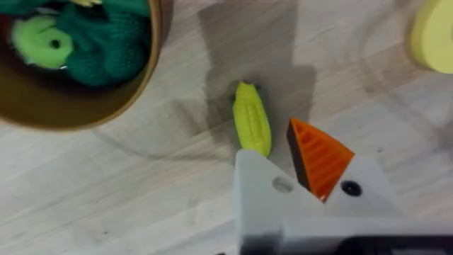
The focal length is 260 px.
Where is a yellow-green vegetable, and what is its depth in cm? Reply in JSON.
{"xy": [252, 127], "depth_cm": 25.3}
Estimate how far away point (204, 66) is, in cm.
25.6
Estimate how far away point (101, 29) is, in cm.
20.0
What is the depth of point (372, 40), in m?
0.255
